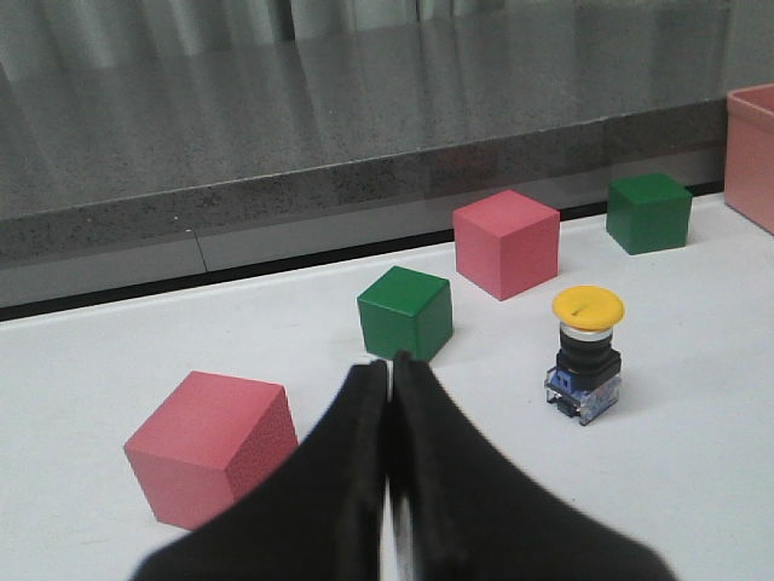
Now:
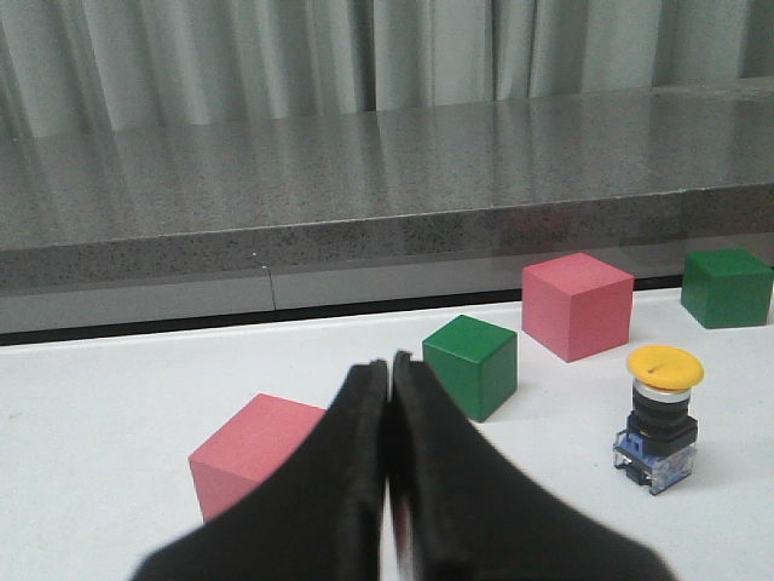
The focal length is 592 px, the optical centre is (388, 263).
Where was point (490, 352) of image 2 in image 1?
[424, 303]
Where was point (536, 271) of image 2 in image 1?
[466, 214]
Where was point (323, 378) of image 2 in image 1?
[262, 340]
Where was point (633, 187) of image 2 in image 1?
[556, 117]
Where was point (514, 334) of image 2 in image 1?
[447, 282]
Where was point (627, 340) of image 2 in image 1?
[556, 273]
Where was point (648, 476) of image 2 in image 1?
[578, 408]
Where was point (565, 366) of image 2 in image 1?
[498, 304]
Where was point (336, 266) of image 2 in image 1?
[265, 223]
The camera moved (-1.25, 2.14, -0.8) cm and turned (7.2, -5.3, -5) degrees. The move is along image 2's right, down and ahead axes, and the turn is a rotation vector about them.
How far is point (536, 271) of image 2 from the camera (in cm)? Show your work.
In image 1: (466, 214)
Lens distortion: small
With the camera's turn undone = (466, 214) rotated by (-7.2, 5.3, 5) degrees = (523, 298)
Disparity in y = 298 - 271 = 27 px
Pixels from centre = 298 - 263 = 35 px
Depth = (focal length · move down - pixels from centre · move ahead) / disparity = (592 · 2.14 - 35 · (-0.8)) / 27 = (1266.88 - (-28)) / 27 = 1294.88 / 27 = 48.0 cm
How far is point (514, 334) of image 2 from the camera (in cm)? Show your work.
In image 1: (447, 282)
Lens distortion: small
With the camera's turn undone = (447, 282) rotated by (-7.2, 5.3, 5) degrees = (499, 366)
Disparity in y = 366 - 334 = 32 px
Pixels from centre = 366 - 263 = 103 px
Depth = (focal length · move down - pixels from centre · move ahead) / disparity = (592 · 2.14 - 103 · (-0.8)) / 32 = (1266.88 - (-82.4)) / 32 = 1349.28 / 32 = 42.2 cm
